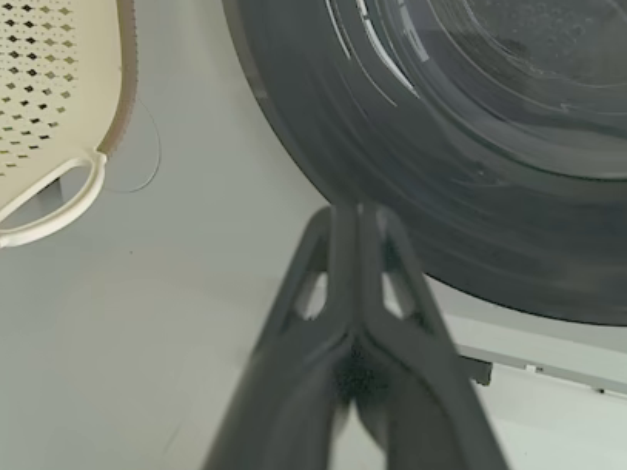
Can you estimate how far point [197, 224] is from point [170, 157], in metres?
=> 0.060m or so.
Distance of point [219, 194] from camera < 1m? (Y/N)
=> Y.
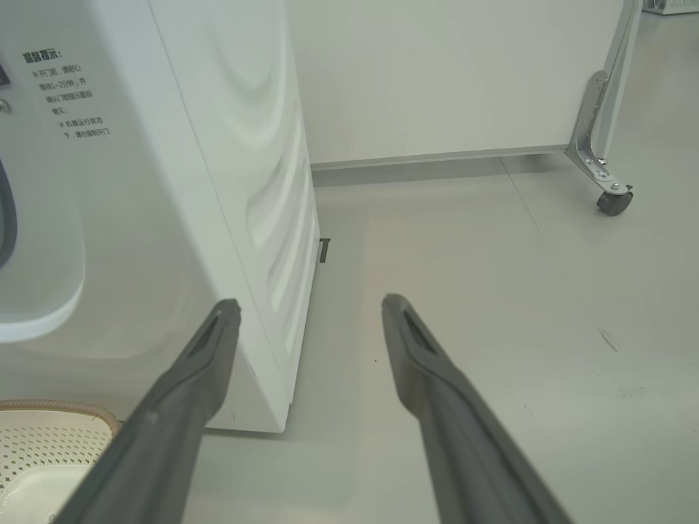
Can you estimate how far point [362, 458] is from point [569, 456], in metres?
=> 0.246m or so.
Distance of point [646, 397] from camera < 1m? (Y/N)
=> Y.
